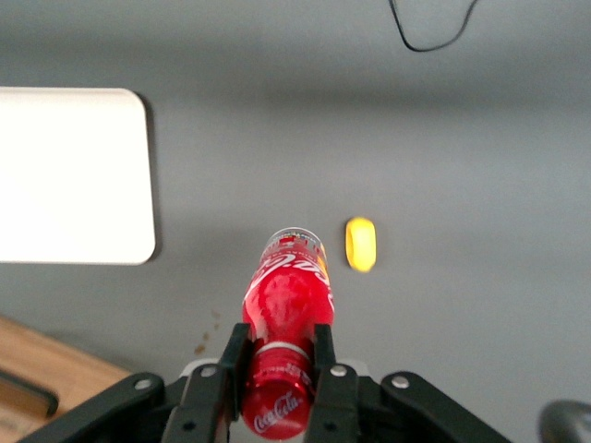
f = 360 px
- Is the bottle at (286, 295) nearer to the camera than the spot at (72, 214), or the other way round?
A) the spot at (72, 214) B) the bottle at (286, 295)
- B
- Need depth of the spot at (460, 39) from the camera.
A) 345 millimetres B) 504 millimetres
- B
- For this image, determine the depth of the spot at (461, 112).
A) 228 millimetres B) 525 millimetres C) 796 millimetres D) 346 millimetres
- B
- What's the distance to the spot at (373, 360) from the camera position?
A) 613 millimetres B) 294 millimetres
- A
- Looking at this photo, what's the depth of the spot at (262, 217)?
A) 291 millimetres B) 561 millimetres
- B
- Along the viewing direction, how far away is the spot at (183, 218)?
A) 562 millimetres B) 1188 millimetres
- A
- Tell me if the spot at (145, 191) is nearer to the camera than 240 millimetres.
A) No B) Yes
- A
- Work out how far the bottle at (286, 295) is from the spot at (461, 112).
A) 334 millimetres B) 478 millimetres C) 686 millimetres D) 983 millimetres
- B
